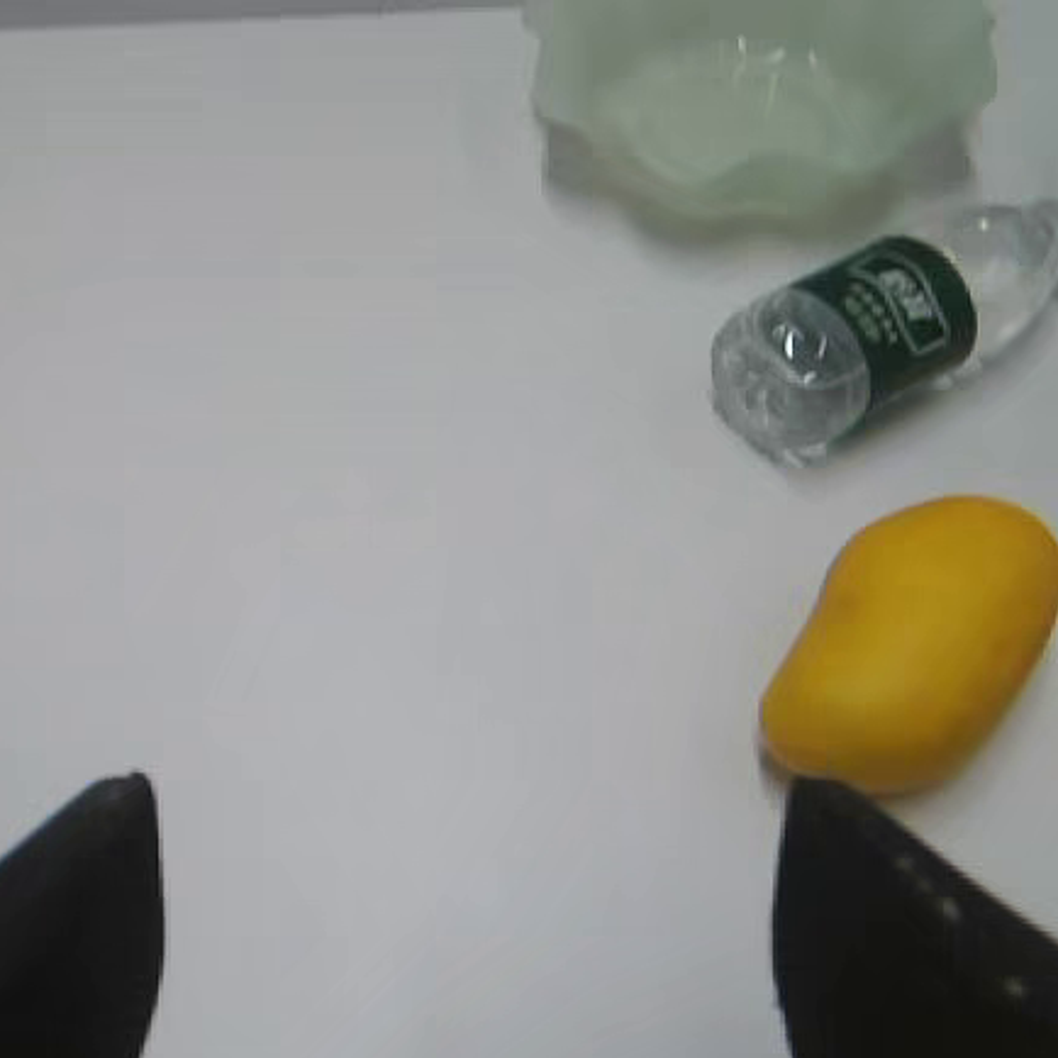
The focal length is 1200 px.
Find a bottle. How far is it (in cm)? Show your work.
Position in the image: (910, 310)
Endpoints: (871, 244), (947, 372)
Apparent size = sqrt((947 - 871)**2 + (372 - 244)**2) = 149 px
Actual size ~ 5.3 cm
Depth = focal length * actual size / apparent size = 1200 * 5.3 / 149 = 42.7 cm
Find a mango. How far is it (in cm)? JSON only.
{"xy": [927, 632], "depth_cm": 34.1}
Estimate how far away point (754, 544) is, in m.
0.42
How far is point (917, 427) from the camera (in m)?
0.46
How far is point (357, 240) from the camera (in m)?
0.54
